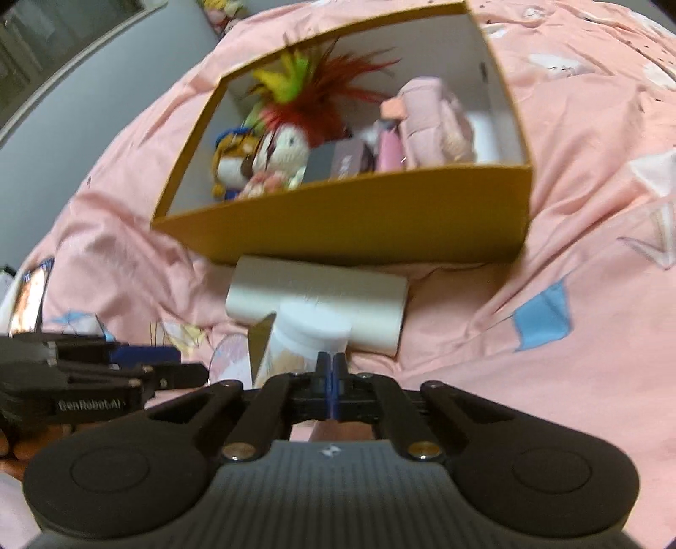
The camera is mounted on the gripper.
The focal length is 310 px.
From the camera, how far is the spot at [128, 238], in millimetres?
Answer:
291
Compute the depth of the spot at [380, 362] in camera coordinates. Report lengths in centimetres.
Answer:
23.4
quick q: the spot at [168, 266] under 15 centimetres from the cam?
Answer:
No
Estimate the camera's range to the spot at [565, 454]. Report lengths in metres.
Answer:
0.044
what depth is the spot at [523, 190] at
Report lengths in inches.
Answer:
5.3
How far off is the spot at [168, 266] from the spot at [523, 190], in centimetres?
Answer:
34.1
